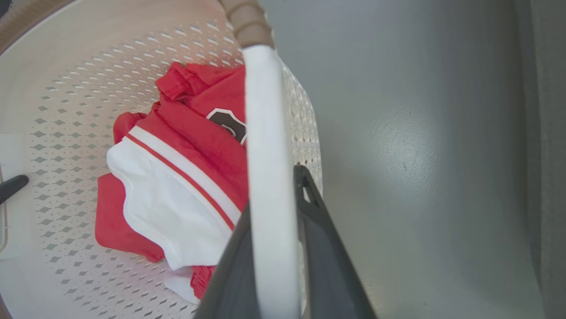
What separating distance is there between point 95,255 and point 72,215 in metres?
0.044

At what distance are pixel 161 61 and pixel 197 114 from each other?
0.181 feet

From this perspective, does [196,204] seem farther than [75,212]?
No

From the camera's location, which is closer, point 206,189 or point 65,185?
point 206,189

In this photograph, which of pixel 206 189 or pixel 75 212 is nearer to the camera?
pixel 206 189

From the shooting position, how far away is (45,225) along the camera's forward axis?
0.200 m

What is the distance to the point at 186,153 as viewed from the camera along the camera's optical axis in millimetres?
161

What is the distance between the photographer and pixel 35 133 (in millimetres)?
188

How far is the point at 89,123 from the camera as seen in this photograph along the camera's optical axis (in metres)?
0.215

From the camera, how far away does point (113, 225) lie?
8.10 inches

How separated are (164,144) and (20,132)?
0.135 m

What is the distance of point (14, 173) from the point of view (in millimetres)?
185

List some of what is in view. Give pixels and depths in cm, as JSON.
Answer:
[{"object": "garment", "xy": [184, 184], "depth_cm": 15.7}]

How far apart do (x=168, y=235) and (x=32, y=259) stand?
0.449ft

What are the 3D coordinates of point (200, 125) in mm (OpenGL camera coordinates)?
(-60, 25, -168)

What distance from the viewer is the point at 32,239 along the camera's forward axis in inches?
7.54

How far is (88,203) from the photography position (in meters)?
0.223

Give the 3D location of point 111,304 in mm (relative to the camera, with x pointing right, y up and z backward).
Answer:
(-148, -125, -195)
